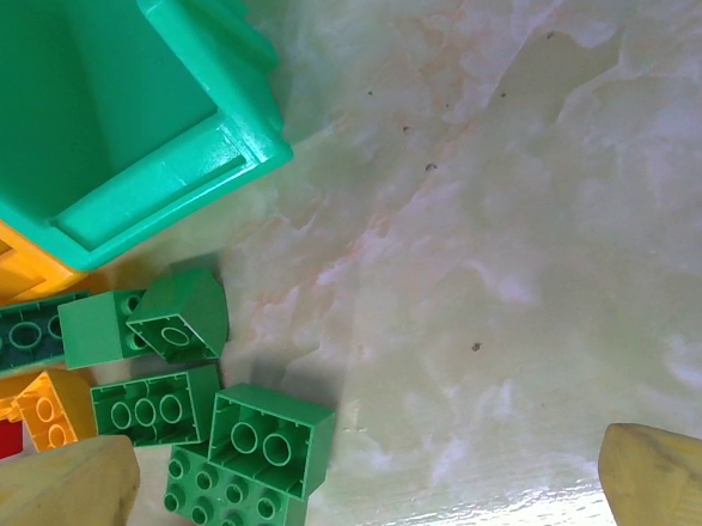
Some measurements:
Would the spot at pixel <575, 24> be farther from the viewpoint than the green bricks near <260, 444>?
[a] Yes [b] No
b
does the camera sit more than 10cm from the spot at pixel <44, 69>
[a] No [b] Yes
b
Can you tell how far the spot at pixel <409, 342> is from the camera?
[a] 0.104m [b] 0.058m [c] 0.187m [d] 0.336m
c
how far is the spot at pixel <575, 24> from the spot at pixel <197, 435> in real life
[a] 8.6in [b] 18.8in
a
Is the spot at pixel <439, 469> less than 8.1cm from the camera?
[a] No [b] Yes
a
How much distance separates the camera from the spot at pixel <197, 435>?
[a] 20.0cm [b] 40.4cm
a
